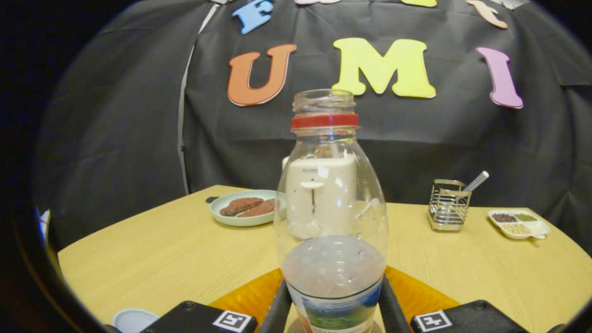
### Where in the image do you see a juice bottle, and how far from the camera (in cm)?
<330, 230>, 8.4 cm

